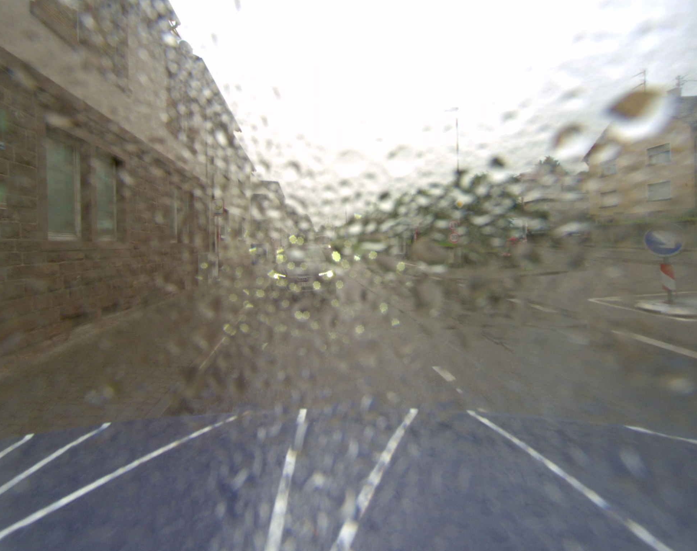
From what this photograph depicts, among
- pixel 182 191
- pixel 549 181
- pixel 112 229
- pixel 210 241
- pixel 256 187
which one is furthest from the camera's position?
pixel 549 181

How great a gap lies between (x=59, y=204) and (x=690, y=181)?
35016 millimetres

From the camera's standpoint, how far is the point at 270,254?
32173 millimetres

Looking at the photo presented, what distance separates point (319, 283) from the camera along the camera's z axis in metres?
8.58

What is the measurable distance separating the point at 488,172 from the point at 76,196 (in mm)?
20593

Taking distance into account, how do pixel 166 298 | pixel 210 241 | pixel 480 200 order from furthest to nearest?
pixel 480 200 → pixel 210 241 → pixel 166 298

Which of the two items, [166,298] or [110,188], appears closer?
[110,188]

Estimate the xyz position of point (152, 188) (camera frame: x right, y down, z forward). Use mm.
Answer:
(-4629, -2020, 6982)

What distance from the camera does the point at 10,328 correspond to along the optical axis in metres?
3.41

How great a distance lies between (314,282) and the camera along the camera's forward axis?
8.48 m

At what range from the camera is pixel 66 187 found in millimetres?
4541

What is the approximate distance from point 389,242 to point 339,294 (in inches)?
1011

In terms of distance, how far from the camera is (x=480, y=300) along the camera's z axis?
1971cm

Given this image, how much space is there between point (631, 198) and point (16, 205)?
1482 inches

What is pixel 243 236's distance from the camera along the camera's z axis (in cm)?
1932

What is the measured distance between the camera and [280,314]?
7.87 metres

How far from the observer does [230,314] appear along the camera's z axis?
23.4 ft

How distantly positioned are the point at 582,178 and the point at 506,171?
32543 mm

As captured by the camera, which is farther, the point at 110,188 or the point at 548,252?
the point at 548,252

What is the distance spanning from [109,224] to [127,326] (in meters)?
2.00

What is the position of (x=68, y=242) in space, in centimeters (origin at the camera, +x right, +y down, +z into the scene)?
(-449, -51, 464)

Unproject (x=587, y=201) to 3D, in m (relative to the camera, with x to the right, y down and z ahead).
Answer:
(25.15, -8.12, 38.59)
